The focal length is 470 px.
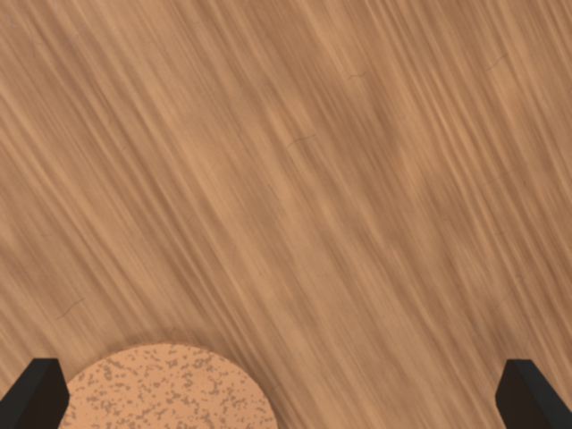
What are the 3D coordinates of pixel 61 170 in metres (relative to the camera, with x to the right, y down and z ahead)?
(-0.086, -0.017, 0.181)

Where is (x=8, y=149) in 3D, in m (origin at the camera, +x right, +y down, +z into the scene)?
(-0.104, -0.024, 0.177)

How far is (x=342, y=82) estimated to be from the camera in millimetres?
201

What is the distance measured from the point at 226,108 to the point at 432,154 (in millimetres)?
93

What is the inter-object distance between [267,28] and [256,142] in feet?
0.155

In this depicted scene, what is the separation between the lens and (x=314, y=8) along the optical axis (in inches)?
7.76

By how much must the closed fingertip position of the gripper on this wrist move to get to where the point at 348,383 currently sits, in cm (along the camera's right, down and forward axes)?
(2.8, 3.9, 10.5)

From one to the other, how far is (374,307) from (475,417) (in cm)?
7.5

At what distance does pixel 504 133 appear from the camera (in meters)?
0.218

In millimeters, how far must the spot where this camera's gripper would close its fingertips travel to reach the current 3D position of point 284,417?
113

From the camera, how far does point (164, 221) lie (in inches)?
7.47

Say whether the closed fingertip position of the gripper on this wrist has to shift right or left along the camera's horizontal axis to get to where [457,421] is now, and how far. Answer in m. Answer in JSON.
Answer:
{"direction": "right", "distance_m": 0.081}

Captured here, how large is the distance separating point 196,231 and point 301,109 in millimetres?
67

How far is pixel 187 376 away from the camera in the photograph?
0.191m

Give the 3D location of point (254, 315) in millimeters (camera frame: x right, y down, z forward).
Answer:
(-13, 43, 199)

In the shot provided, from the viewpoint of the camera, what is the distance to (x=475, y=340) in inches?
8.67

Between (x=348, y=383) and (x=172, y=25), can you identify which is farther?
(x=348, y=383)

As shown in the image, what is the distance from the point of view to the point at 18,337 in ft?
0.595

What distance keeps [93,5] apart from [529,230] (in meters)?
0.213

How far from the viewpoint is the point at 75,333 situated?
0.608ft

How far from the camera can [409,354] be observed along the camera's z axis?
21.4cm

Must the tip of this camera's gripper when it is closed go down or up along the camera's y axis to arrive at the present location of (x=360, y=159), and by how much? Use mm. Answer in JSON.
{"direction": "up", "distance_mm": 60}

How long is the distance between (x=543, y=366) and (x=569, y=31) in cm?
16.0
